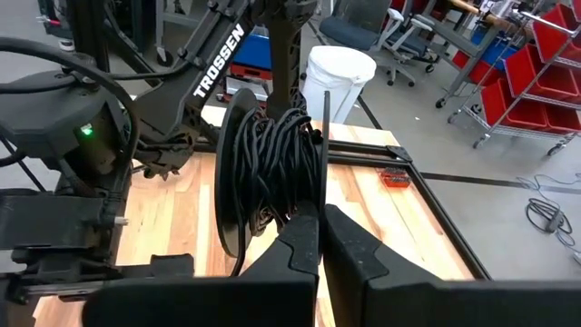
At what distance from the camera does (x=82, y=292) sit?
0.693 feet

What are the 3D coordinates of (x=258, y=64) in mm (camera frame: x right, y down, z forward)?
(-232, -699, 2029)

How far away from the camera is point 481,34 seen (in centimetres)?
311.6

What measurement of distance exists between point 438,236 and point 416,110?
282.1cm

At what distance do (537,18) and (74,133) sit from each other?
333.4cm

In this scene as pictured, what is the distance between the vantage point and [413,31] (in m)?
3.467

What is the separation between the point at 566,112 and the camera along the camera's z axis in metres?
2.974

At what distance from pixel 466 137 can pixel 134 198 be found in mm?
3263

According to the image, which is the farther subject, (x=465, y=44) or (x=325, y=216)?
(x=465, y=44)

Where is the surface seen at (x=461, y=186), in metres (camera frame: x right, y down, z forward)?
(1.353, 0.172, 2.325)

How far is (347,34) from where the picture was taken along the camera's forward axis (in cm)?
260.2

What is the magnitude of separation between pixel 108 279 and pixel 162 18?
2.408m

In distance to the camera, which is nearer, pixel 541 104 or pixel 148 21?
pixel 148 21

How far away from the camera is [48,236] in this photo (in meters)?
0.173

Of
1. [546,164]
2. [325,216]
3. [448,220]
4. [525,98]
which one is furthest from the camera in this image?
[546,164]

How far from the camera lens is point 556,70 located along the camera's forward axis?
258.2 centimetres

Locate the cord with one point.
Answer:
(271, 173)

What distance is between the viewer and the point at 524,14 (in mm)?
2558
